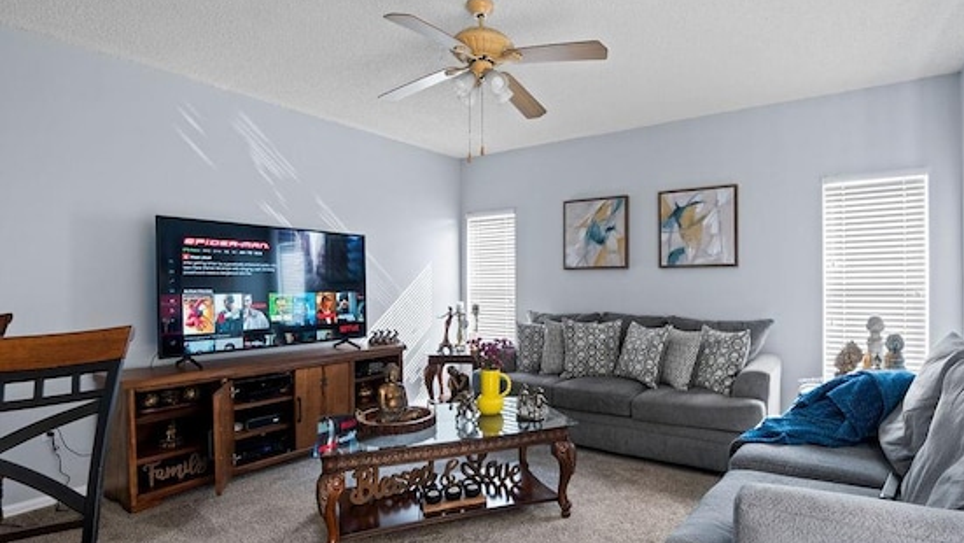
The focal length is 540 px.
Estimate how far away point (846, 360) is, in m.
3.468
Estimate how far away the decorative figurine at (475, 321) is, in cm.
568.4
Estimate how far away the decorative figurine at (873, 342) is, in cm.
340.6
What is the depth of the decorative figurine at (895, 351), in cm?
328.3
